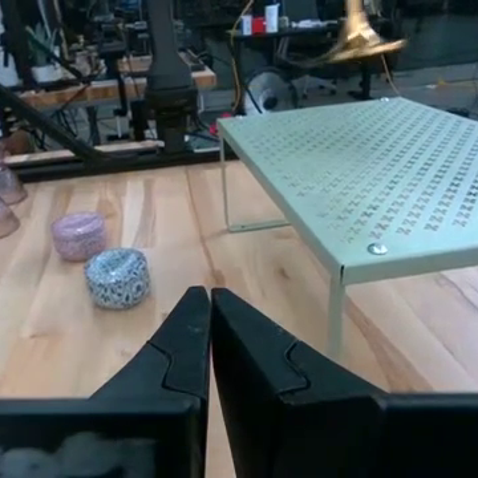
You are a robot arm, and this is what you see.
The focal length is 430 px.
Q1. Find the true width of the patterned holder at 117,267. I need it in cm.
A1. Close to 5.7cm.

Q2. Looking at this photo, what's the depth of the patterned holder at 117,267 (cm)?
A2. Its depth is about 40.2cm.

